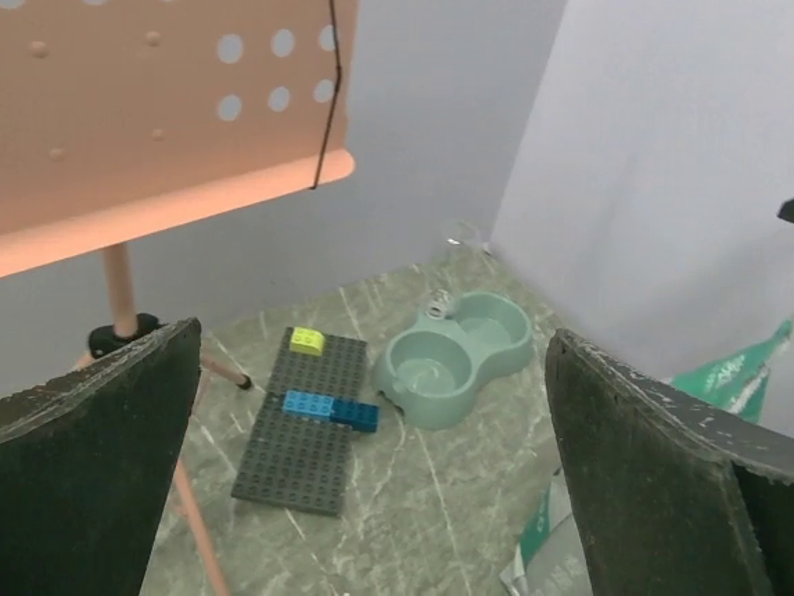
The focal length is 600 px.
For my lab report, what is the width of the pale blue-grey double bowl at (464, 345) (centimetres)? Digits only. 15.5
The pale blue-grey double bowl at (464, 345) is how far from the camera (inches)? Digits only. 36.1
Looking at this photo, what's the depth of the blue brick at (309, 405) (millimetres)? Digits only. 808
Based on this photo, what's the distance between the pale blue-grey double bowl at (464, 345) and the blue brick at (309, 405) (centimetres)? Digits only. 25.6
